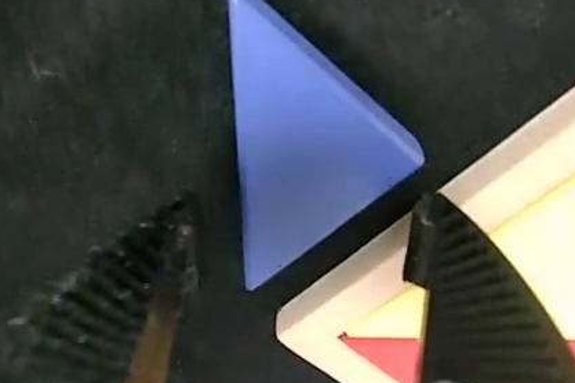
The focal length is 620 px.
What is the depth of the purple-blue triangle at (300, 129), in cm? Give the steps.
Actual size ~ 3.1 cm
Edges: (234, 134), (399, 123)
Apparent size = sqrt((399 - 234)**2 + (134 - 123)**2) = 165 px
Distance from the camera = focal length * actual size / apparent size = 620 * 3.1 / 165 = 11.6 cm
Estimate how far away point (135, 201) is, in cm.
13.1
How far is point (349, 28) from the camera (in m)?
0.110
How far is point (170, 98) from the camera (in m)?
0.118
